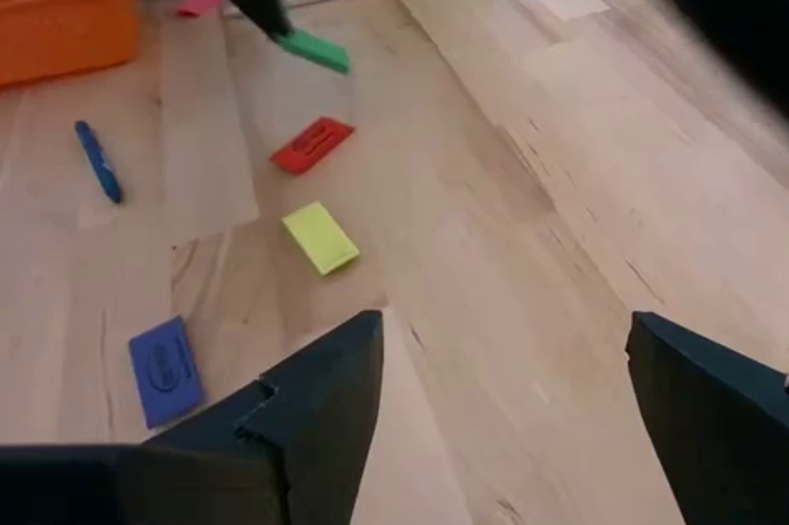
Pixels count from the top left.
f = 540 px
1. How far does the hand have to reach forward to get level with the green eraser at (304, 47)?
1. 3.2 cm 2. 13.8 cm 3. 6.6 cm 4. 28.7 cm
4.
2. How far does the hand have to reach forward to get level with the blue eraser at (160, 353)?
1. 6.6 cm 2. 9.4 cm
2.
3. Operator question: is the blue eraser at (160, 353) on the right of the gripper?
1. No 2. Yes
1.
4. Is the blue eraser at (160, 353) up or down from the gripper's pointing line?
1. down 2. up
1.
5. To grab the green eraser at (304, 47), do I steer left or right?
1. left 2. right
1.
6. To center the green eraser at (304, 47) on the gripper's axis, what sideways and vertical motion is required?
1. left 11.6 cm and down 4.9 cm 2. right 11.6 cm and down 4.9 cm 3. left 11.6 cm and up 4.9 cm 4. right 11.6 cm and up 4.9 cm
3.
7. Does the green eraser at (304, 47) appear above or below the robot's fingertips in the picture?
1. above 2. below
1.
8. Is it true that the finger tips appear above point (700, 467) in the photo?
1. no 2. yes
2.
